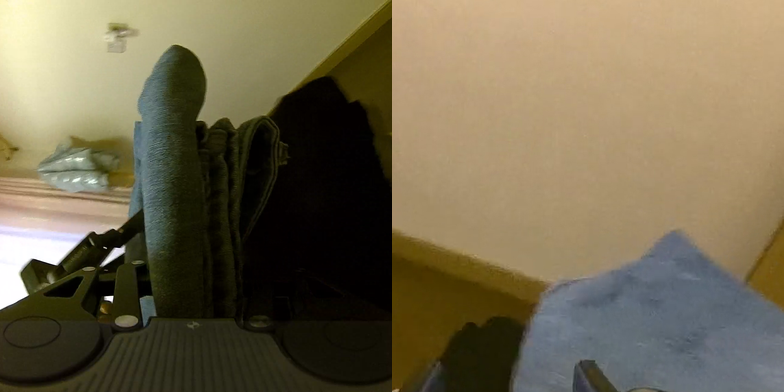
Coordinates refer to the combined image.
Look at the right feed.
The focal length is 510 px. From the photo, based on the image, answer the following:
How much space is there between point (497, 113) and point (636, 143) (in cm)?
32.0

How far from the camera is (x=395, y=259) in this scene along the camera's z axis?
53.91 inches

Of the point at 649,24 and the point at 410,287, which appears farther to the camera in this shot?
the point at 410,287

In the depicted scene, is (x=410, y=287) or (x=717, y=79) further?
(x=410, y=287)

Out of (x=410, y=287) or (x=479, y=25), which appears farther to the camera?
(x=410, y=287)

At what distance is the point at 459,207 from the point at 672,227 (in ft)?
1.786

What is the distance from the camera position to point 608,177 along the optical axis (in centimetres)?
119.7

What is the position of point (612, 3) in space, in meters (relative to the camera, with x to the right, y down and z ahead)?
(0.059, -0.391, 0.981)

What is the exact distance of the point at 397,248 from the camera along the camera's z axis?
4.516ft

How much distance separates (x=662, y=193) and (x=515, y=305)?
0.523 metres

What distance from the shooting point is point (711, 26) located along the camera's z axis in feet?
3.220

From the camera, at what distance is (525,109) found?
3.697 feet

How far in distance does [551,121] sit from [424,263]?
1.915ft

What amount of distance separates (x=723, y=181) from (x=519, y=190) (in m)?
0.495

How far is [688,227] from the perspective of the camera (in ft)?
4.072

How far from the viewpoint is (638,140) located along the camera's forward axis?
1.137 m

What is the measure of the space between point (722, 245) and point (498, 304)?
24.54 inches

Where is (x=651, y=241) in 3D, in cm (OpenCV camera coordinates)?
(16.0, 11.0, 127.2)

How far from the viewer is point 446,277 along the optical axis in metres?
1.381

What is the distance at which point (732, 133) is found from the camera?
110.0cm

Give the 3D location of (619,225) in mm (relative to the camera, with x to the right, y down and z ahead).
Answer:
(78, 71, 1260)
